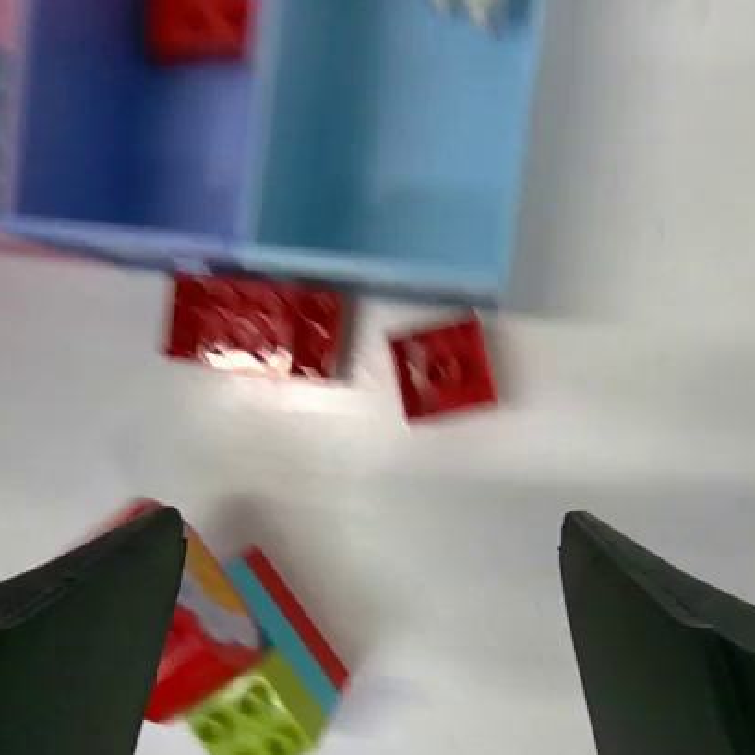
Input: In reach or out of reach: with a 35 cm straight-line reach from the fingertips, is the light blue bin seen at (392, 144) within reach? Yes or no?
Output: Yes
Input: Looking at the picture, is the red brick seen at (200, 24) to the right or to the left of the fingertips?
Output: Left
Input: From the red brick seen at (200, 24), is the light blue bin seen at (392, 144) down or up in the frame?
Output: Down
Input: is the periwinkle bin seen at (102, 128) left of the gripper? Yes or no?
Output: Yes
